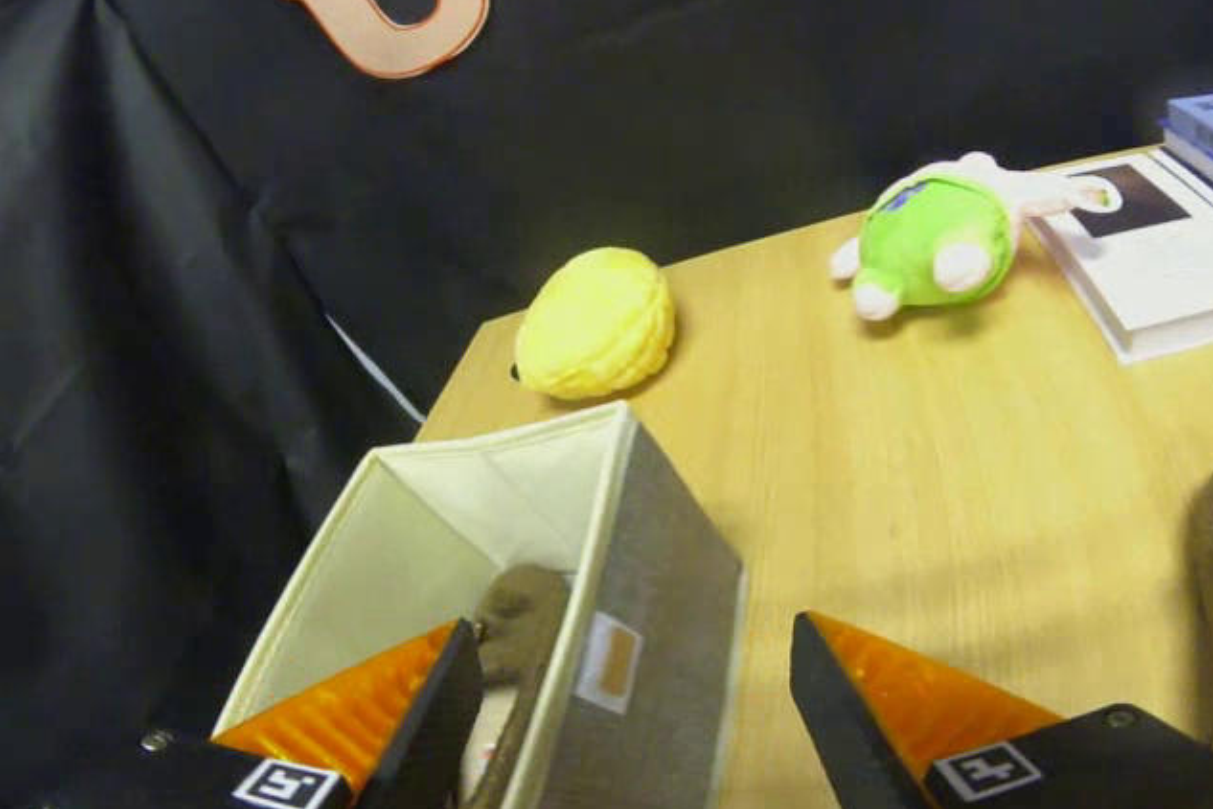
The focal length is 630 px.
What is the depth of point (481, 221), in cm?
86.1
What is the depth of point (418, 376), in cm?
110.7
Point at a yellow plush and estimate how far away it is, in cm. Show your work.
Position in the image: (596, 323)
Edges: (518, 326), (677, 326)
Span in pixels = 677 − 518 = 159 px
Real span ≈ 14.3 cm
Depth = focal length × real span / span in pixels = 630 × 14.3 / 159 = 56.7 cm
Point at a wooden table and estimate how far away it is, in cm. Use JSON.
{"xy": [976, 461], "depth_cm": 34.7}
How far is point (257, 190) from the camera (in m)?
0.885
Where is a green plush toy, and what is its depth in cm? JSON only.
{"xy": [939, 240], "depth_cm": 39.7}
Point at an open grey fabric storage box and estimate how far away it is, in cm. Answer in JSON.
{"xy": [640, 654], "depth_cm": 22.1}
